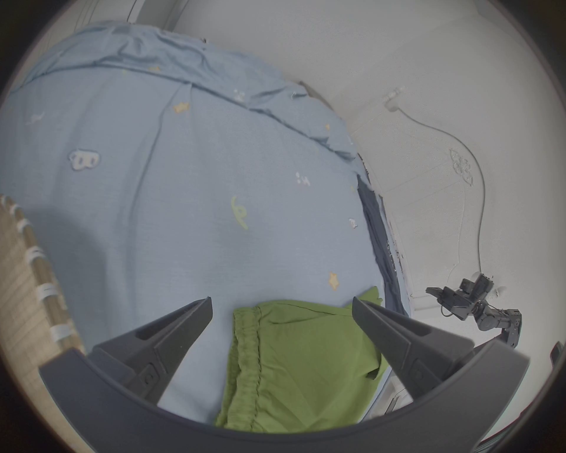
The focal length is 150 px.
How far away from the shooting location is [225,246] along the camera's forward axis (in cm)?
18.7

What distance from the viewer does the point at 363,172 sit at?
812 mm

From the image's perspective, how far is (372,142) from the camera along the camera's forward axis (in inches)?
35.61

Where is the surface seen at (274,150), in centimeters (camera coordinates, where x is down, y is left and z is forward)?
(-17.9, 2.0, 33.6)

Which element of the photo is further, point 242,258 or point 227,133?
point 227,133

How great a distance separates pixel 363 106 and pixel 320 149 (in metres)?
0.963

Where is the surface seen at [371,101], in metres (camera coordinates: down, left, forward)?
(-1.001, -0.707, 0.896)

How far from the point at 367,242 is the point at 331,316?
367 millimetres

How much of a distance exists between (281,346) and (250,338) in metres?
0.043

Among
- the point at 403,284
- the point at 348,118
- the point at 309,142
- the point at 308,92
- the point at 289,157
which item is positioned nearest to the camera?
the point at 289,157

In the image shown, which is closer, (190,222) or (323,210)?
(190,222)

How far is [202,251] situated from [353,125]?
134.6 centimetres

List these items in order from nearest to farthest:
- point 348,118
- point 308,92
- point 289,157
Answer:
point 289,157 → point 308,92 → point 348,118

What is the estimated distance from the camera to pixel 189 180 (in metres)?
0.184

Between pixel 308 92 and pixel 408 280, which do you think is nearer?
pixel 408 280

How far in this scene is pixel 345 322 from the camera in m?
0.223

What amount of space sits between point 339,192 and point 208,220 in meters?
0.423

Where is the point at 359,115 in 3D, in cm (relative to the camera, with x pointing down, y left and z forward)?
(-88.0, -60.5, 96.9)

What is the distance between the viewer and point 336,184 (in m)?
0.489

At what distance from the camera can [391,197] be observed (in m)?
0.816

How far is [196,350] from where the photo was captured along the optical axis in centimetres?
11.8

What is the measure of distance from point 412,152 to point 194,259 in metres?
1.147

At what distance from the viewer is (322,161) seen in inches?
19.62
